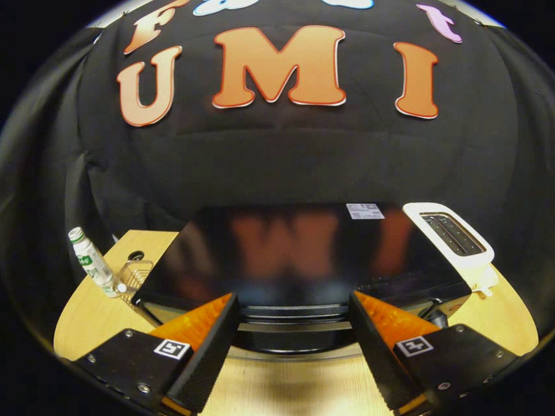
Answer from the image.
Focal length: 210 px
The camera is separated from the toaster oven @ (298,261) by 7 inches.
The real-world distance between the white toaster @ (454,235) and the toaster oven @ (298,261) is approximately 11 inches.
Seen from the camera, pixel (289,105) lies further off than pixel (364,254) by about 11 inches.
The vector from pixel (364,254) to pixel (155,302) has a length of 8 inches.
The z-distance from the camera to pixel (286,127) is 20 inches.
